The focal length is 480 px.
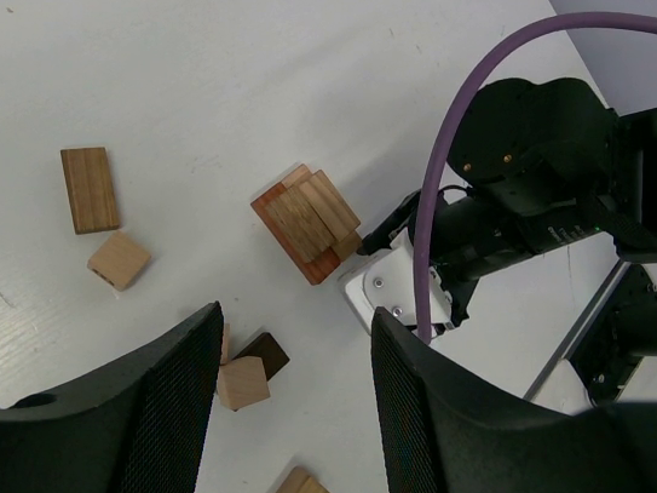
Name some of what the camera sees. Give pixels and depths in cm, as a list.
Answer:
- tan cube (117,259): 31.8 cm
- tower (305,222): 38.9 cm

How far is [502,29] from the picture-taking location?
0.599 m

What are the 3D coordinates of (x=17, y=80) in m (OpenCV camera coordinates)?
(-0.223, -0.119, 0.331)

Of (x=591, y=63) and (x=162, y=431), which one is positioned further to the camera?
(x=591, y=63)

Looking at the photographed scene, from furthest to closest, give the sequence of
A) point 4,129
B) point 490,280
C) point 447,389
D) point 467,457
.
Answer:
point 490,280, point 4,129, point 447,389, point 467,457

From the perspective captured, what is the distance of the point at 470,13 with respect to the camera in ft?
1.887

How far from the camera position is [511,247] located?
1.008 ft

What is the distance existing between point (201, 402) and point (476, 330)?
41.9 cm

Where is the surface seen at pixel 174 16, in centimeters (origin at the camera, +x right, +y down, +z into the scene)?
(-12.9, -19.4, 39.6)

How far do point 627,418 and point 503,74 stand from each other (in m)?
0.626

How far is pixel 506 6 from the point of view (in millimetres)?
611

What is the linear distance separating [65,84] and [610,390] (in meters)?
0.647

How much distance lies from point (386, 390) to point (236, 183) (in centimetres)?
30.8

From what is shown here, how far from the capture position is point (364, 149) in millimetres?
467

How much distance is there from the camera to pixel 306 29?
45.8 centimetres

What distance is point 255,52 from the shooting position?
428 mm

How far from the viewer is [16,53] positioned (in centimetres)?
33.4

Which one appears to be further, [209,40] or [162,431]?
[209,40]
